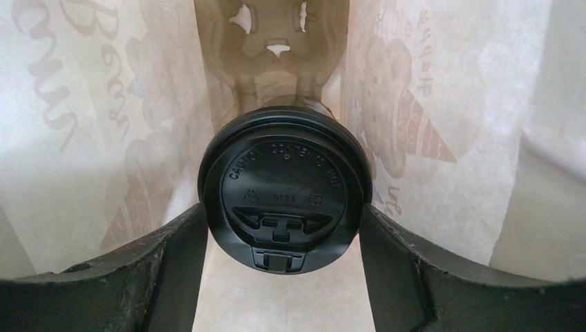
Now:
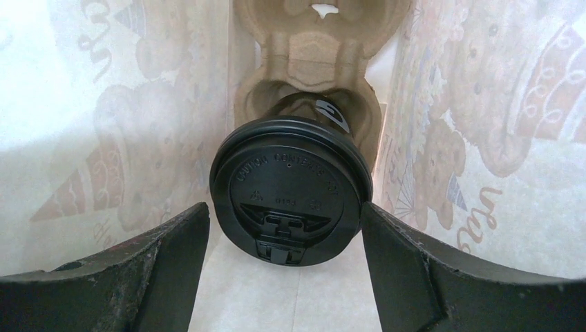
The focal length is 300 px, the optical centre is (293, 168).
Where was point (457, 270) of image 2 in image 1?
on the gripper
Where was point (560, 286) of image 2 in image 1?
on the gripper
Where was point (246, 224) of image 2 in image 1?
moved
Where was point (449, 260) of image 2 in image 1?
on the gripper
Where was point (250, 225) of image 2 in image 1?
moved
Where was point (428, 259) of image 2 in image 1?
on the gripper
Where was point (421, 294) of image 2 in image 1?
on the gripper
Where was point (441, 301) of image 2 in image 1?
on the gripper
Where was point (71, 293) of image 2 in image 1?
on the gripper
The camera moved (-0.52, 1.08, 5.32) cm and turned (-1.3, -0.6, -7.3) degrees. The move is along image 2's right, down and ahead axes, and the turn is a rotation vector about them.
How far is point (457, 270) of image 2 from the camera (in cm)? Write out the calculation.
In image 1: it moves with the camera, so can't triangulate
Estimated depth ≈ 7.1 cm
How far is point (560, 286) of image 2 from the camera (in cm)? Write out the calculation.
In image 1: it moves with the camera, so can't triangulate
Estimated depth ≈ 4.2 cm
